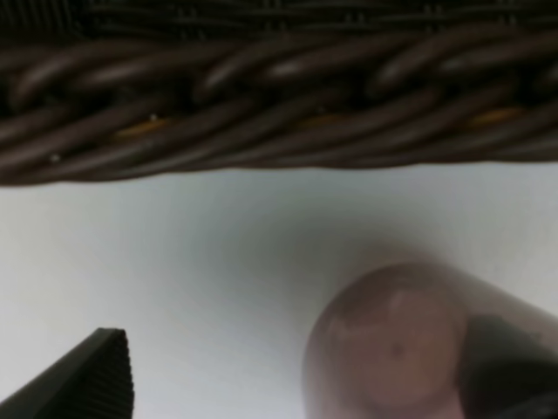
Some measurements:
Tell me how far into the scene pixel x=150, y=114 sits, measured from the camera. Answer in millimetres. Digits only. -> 63
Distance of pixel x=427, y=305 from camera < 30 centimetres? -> Yes.
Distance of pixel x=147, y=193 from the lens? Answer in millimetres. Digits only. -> 159
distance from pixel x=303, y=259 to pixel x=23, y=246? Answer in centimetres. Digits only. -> 8.4
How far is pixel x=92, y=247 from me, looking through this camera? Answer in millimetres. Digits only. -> 160
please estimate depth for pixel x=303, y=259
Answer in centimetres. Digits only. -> 16.3
